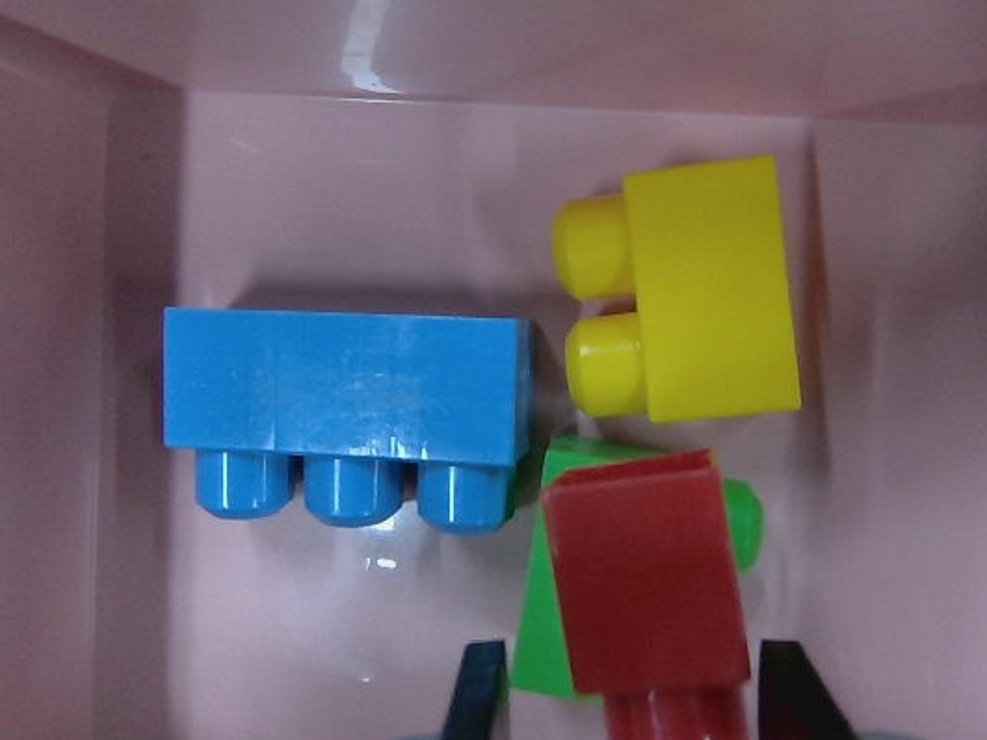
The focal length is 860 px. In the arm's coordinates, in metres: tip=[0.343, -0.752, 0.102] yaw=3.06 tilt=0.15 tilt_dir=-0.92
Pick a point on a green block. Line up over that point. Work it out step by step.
Green block: at (541, 657)
Going straight down, the gripper lands at: (632, 690)
Error right in the image ≈ -0.026 m
Error up in the image ≈ -0.013 m (measured parallel to the ground, though from here the point appears above the landing spot)
Image right, in the arm's axes = (cos(yaw), sin(yaw)) = (cos(3.06), sin(3.06)) = (-0.997, 0.082)
Image up, in the arm's axes = (-sin(yaw), cos(yaw)) = (-0.082, -0.997)
Move = error right * image right + error up * image up = -0.026 * (-0.997, 0.082) + (-0.013) * (-0.082, -0.997) = (0.027, 0.011) m
Target = tip + move = (0.343, -0.752) + (0.027, 0.011) = (0.370, -0.741) m
Distance to move = sqrt(0.027^2 + 0.011^2) = 0.029 m
Already lined up (within 0.02 m)? 0.029 >= 0.02, so no
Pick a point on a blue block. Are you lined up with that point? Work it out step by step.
Blue block: at (361, 396)
Going straight down, the gripper lands at: (632, 690)
Error right in the image ≈ -0.071 m
Error up in the image ≈ 0.054 m
Image right, in the arm's axes = (cos(yaw), sin(yaw)) = (cos(3.06), sin(3.06)) = (-0.997, 0.082)
Image up, in the arm's axes = (-sin(yaw), cos(yaw)) = (-0.082, -0.997)
Move = error right * image right + error up * image up = -0.071 * (-0.997, 0.082) + 0.054 * (-0.082, -0.997) = (0.066, -0.060) m
Target = tip + move = (0.343, -0.752) + (0.066, -0.060) = (0.409, -0.812) m
Distance to move = sqrt(0.066^2 + (-0.060)^2) = 0.089 m
Lined up (within 0.02 m)? 0.089 >= 0.02, so no
